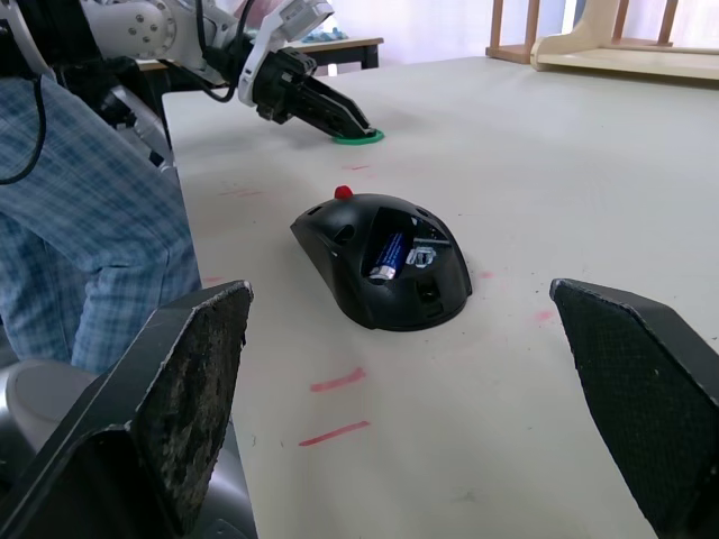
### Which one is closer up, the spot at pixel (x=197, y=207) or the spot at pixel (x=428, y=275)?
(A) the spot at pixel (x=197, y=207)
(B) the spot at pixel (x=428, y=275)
B

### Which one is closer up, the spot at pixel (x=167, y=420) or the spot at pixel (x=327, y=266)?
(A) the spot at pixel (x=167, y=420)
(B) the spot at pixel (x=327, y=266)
A

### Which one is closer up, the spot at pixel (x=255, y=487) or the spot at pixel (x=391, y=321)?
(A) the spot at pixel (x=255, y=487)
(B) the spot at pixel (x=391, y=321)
A

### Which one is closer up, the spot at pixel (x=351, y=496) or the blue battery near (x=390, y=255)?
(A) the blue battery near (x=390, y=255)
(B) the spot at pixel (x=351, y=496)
B

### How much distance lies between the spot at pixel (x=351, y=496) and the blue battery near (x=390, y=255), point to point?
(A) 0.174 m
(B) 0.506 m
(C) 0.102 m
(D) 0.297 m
C

